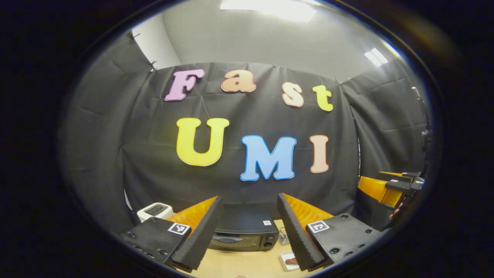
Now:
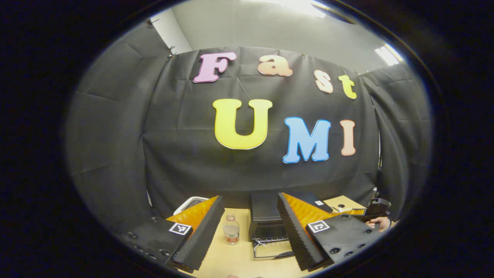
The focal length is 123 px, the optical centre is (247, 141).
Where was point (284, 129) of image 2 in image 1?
[241, 147]
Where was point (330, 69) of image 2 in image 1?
[303, 80]
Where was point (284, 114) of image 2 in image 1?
[243, 132]
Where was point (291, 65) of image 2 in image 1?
[256, 79]
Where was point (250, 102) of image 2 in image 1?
[208, 121]
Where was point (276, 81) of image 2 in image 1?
[238, 97]
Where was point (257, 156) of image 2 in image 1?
[216, 172]
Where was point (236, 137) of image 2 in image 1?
[194, 154]
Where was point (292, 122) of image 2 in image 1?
[250, 140]
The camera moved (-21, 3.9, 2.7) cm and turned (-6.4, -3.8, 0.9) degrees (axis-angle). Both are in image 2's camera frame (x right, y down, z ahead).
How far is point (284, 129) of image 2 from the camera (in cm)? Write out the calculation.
Match in image 1: (241, 147)
Lens distortion: small
With the camera's turn undone = (241, 147) rotated by (6.4, 3.8, -0.9) degrees = (249, 133)
Shift in x = 249 - 284 = -35 px
Pixels from centre = 249 - 247 = 2 px
Depth = (focal length * move right - pixels from centre * move ahead) / shift = (123 * (-21) - 2 * 2.7) / (-35) = (-2583 - 5.4) / (-35) = -2588.4 / (-35) = 74.0 cm
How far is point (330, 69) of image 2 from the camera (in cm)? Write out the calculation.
Match in image 1: (303, 80)
Lens distortion: too large to triangulate
Depth by eye ~ 71.4 cm
